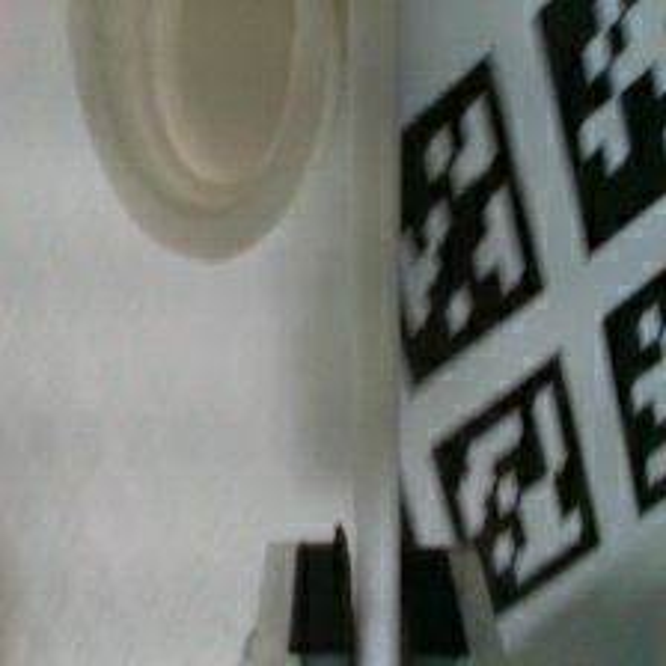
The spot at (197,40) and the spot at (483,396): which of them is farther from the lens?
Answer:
spot at (483,396)
